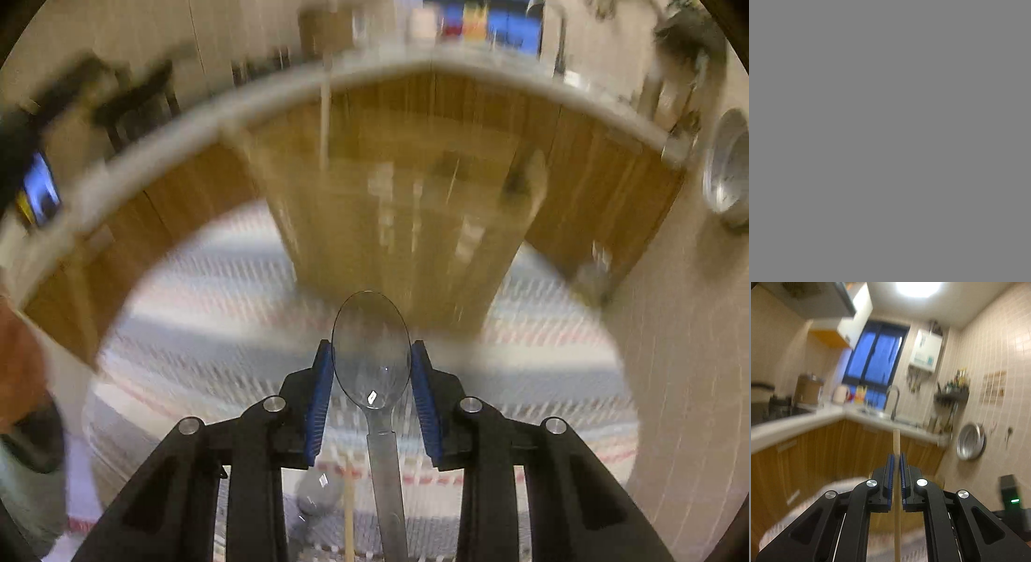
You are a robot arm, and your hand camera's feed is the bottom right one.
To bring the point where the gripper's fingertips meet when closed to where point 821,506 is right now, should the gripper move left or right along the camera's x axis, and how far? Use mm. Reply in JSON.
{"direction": "left", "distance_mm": 45}

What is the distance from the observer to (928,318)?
4.707 feet

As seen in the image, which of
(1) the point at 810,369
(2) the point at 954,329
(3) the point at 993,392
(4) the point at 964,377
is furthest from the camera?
(2) the point at 954,329

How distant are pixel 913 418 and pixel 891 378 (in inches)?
24.19

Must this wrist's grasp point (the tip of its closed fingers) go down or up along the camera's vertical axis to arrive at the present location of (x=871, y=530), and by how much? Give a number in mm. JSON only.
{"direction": "down", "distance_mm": 224}

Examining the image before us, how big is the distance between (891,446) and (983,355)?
119.2cm

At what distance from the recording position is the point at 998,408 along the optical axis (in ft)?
2.02

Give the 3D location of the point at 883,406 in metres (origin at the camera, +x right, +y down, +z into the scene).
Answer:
(-0.101, -0.205, 1.786)

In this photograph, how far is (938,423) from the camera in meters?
1.38

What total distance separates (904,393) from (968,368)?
872 mm

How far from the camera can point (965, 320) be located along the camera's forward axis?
113.3cm

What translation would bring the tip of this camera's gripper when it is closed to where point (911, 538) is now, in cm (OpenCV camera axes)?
(4.4, 26.8, 11.7)

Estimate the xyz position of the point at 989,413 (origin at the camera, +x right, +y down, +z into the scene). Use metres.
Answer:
(0.648, -0.058, 0.705)

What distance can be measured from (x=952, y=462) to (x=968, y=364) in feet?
3.22

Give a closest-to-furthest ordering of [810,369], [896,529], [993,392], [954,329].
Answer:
[896,529], [993,392], [810,369], [954,329]

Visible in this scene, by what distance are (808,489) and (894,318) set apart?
226.9 cm

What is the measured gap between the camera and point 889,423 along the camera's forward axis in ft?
3.99

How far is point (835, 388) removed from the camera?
5.045 ft

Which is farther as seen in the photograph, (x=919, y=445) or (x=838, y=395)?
(x=838, y=395)

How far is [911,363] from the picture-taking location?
1.51 metres

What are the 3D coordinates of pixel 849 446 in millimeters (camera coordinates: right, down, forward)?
(-408, 236, 1229)

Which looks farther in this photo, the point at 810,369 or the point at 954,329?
the point at 954,329

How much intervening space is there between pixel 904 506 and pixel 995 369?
1040mm

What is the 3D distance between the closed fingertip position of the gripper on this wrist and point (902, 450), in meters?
1.12

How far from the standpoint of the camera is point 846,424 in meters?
1.19

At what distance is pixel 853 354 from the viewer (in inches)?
67.81

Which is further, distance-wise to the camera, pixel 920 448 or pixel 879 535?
pixel 920 448
